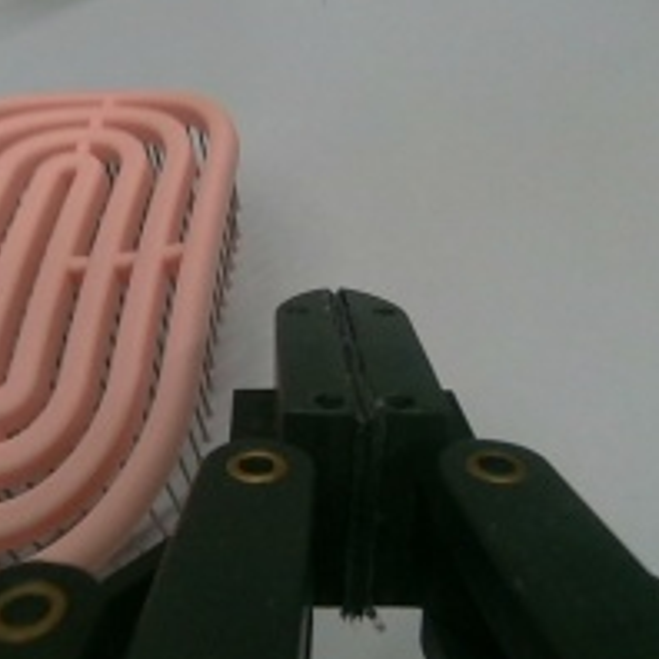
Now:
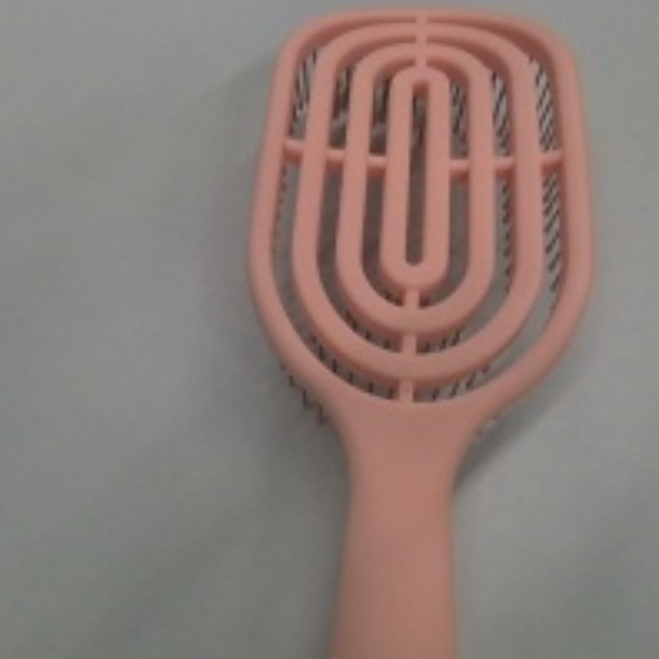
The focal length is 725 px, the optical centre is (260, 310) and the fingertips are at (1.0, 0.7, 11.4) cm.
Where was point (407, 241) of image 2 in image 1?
out of view
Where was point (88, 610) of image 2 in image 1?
out of view
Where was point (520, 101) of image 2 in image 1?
[162, 189]
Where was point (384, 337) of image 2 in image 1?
out of view
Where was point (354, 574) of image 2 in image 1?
out of view
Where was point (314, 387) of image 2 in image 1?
out of view
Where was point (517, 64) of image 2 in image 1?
[176, 149]
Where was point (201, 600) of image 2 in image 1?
out of view
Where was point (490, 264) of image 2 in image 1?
[81, 385]
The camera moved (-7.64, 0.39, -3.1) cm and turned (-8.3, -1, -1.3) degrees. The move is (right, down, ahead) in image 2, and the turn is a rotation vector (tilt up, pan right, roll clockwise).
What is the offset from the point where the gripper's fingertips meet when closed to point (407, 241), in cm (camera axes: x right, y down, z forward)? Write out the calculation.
Same point in image 1: out of view, so can't triangulate
Depth: about 16.0 cm
Right of the camera = (x - centre x) * depth / focal length = (407 - 260) * 16.0 / 725 = 3.2 cm
Down from the camera = (y - centre y) * depth / focal length = (241 - 310) * 16.0 / 725 = -1.5 cm
From the fingertips = (right, down, depth) - fingertips = (3.2, -1.5, 16.0) - (1.0, 0.7, 11.4) = (2.2, -2.2, 4.6) cm
Between the fingers? no
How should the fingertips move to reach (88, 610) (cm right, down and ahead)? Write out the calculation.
Same point in image 1: out of view, so can't triangulate
Depth: about 15.3 cm
Right of the camera = (x - centre x) * depth / focal length = (88 - 260) * 15.3 / 725 = -3.6 cm
Down from the camera = (y - centre y) * depth / focal length = (610 - 310) * 15.3 / 725 = 6.3 cm
From the fingertips = (right, down, depth) - fingertips = (-3.6, 6.3, 15.3) - (1.0, 0.7, 11.4) = (-4.6, 5.6, 3.9) cm
Between the fingers? no
